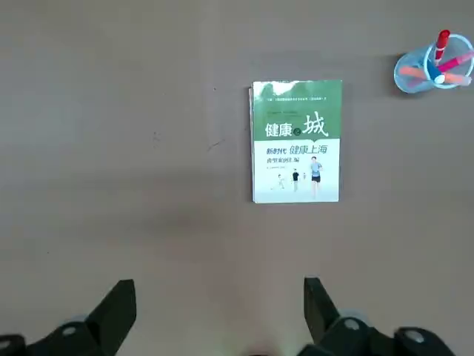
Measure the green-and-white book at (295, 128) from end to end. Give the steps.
True span ≈ 24.2 cm
Edges: (295, 80), (295, 202)
Span in the image = 202 - 80 = 122 px
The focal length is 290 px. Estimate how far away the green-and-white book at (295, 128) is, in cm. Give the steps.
Distance from the camera = focal length * true span / span in the image = 290 * 24.2 / 122 = 57.5 cm
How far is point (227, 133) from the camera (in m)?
0.606
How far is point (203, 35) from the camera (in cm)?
57.3
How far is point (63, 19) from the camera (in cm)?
56.2
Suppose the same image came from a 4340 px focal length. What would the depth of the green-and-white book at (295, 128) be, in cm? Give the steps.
Distance from the camera = focal length * true span / span in the image = 4340 * 24.2 / 122 = 860.9 cm
